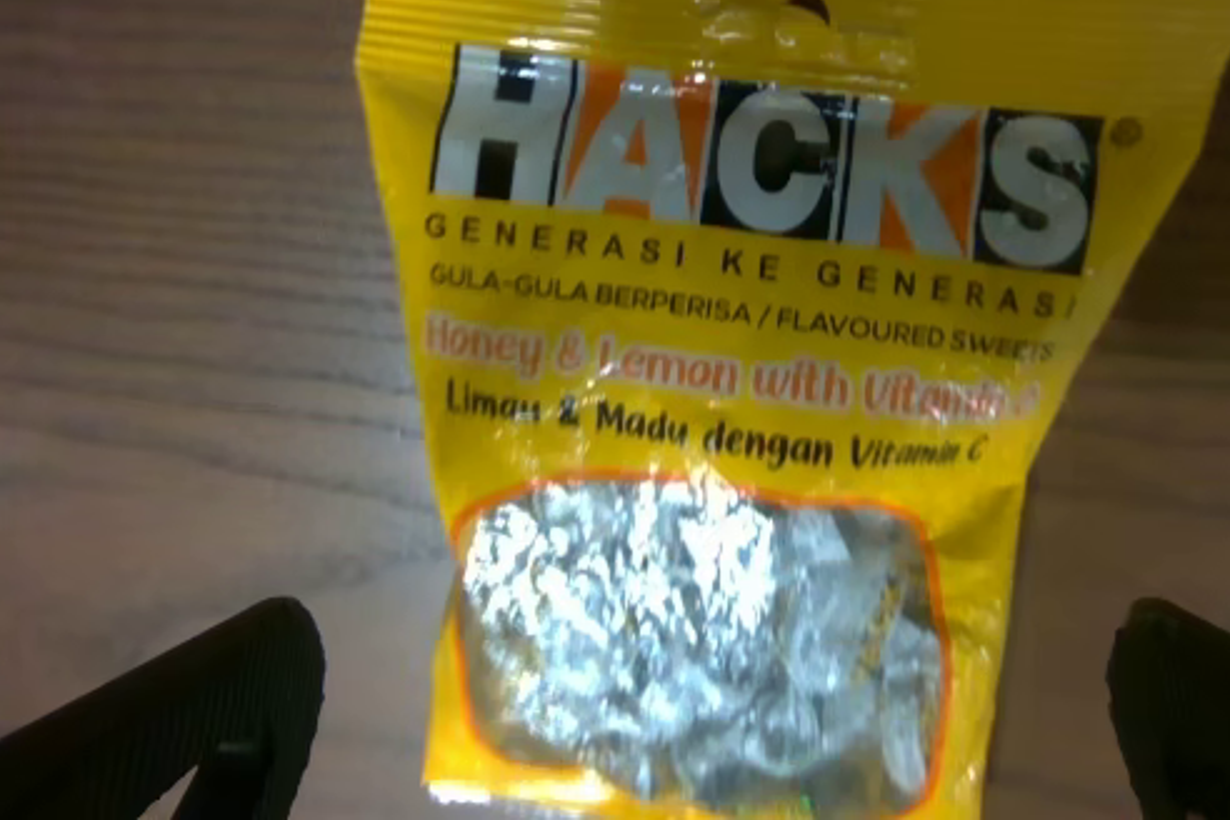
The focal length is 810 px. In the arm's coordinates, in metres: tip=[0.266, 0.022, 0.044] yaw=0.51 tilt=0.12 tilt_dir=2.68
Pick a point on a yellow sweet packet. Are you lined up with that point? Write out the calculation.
Yellow sweet packet: at (788, 148)
Spot straight below the gripper: (722, 564)
Error right in the picture ≈ 0.008 m
Error up in the picture ≈ 0.057 m
Picture right, in the arm's axes = (cos(yaw), sin(yaw)) = (cos(0.51), sin(0.51)) = (0.873, 0.488)
Picture up, in the arm's axes = (-sin(yaw), cos(yaw)) = (-0.488, 0.873)
Move = error right × picture right + error up × picture up = 0.008 × (0.873, 0.488) + 0.057 × (-0.488, 0.873) = (-0.021, 0.054) m
Goal = tip + move = (0.266, 0.022) + (-0.021, 0.054) = (0.245, 0.076) m
Length of the move = √((-0.021)² + 0.054²) = 0.058 m
Lined up (within 0.02 m)? 0.058 ≥ 0.02, so no
